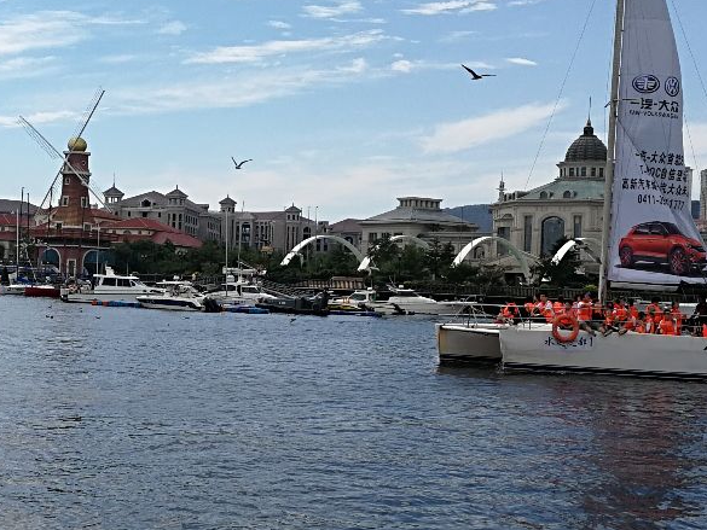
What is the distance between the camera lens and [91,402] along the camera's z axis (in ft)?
116

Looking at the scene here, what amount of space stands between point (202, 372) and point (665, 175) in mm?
17584

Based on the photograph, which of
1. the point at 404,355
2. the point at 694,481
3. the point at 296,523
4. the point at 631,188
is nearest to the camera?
the point at 296,523

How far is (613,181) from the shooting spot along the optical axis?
42.7 metres

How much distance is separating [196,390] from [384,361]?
607 inches

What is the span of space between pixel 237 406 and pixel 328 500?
44.8 feet

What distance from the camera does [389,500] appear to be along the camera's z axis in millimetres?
21733

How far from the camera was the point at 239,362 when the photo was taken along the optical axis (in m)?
51.0

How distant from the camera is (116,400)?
3606 cm

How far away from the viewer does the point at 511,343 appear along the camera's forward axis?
4244 centimetres

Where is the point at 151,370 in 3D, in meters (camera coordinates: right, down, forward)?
(-7.38, 3.84, 46.65)

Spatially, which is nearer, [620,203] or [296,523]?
[296,523]

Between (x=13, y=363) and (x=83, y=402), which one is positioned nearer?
(x=83, y=402)

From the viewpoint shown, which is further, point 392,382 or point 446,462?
point 392,382

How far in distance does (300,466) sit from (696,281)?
2154 centimetres

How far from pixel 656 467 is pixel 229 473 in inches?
342

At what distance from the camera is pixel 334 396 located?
38.1m

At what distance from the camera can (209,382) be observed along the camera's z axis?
42.1 m

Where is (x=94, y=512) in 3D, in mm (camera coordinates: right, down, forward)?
(-4157, 3978, 20553)

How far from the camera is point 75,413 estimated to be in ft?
108

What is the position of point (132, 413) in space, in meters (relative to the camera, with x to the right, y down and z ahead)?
(-5.71, 3.83, 32.94)

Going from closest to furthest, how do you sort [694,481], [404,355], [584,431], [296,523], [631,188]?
[296,523] < [694,481] < [584,431] < [631,188] < [404,355]

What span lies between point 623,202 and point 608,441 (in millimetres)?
15203
